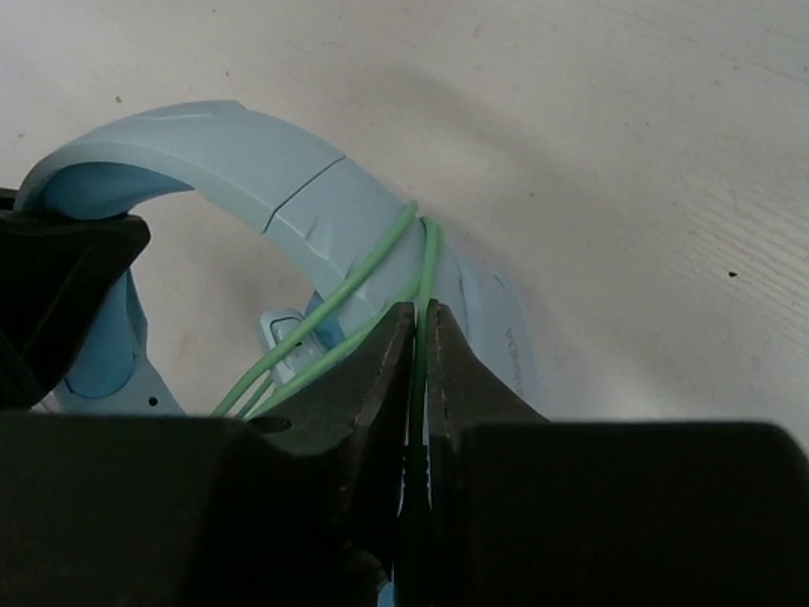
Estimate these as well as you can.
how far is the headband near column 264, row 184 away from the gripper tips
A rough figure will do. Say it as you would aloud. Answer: six centimetres
